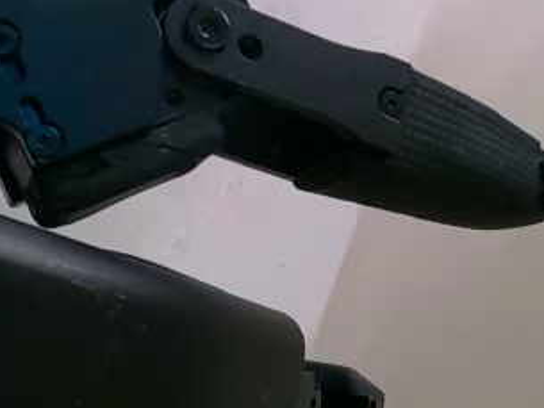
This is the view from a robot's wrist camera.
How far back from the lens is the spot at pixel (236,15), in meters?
around 0.088 m
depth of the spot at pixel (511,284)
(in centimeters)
around 62.5 cm
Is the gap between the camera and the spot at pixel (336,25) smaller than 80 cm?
yes
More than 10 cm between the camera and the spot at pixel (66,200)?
no
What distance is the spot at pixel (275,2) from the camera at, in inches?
around 15.0 in
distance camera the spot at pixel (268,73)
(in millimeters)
around 89 mm
